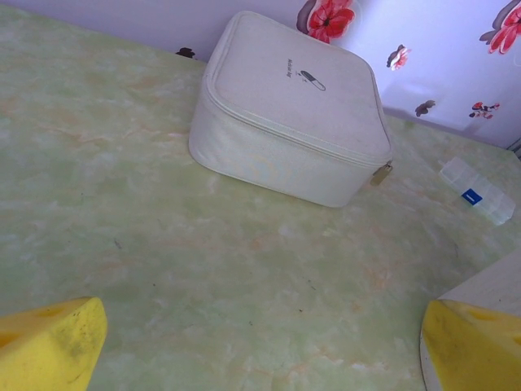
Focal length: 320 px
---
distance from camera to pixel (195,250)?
306 millimeters.
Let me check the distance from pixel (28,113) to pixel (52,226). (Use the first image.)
145 millimeters.
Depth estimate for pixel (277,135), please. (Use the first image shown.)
329 millimeters.
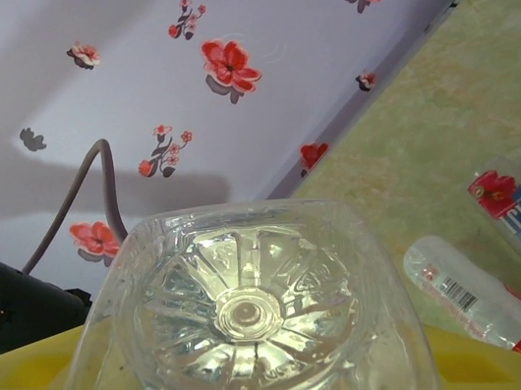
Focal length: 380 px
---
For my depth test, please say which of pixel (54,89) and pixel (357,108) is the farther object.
Pixel (357,108).
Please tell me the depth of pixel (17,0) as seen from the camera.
507 millimeters.
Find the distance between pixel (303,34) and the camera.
660 millimeters.
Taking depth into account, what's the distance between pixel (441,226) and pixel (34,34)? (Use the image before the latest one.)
619 millimeters.
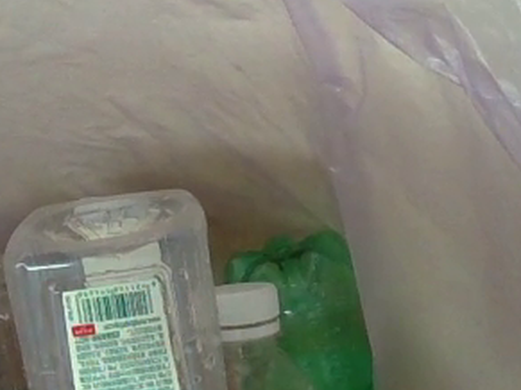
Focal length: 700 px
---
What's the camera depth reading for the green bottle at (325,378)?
312 millimeters.
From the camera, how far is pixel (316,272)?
324 millimeters.
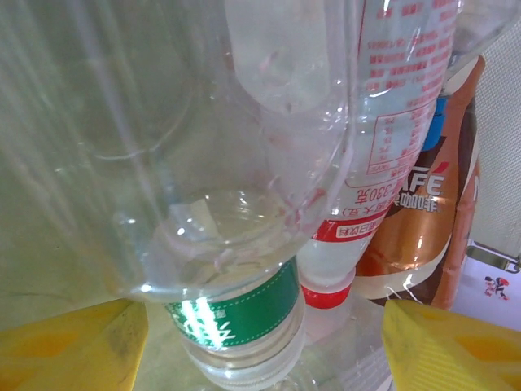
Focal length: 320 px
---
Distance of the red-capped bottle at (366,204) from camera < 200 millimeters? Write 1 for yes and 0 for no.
1
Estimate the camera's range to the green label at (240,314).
75 millimeters.
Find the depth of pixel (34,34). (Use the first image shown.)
413 millimeters.
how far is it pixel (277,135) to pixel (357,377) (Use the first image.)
239 millimeters.
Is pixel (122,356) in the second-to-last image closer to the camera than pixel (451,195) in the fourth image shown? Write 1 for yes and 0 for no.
0
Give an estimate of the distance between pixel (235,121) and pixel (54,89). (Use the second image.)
301 millimeters.
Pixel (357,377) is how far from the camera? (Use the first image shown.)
285 millimeters.
